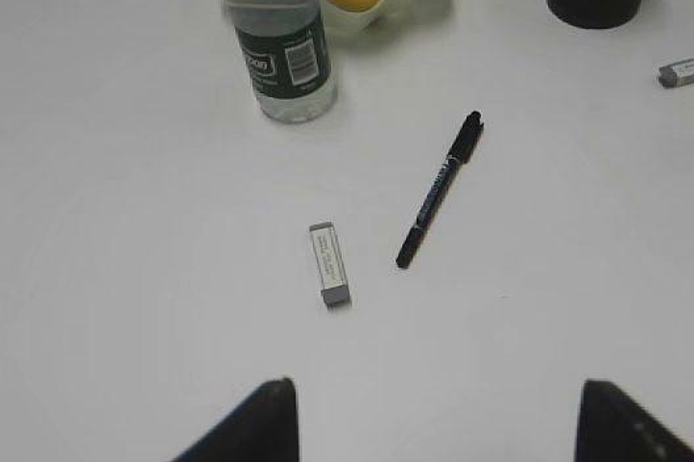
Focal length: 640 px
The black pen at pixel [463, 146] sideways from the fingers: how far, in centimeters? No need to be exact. Right: 2 centimeters
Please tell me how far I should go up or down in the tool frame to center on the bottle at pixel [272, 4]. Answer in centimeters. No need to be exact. Up: 8 centimeters
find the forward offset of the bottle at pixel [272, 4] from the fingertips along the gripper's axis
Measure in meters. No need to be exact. 0.32 meters
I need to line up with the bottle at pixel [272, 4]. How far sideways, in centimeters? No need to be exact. Left: 10 centimeters
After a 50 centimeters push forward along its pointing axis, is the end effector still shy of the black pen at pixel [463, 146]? No
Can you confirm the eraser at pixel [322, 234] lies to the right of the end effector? No
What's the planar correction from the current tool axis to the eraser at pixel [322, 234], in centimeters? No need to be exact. Left: 7 centimeters, down: 5 centimeters
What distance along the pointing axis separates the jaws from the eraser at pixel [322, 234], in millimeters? 271 millimeters
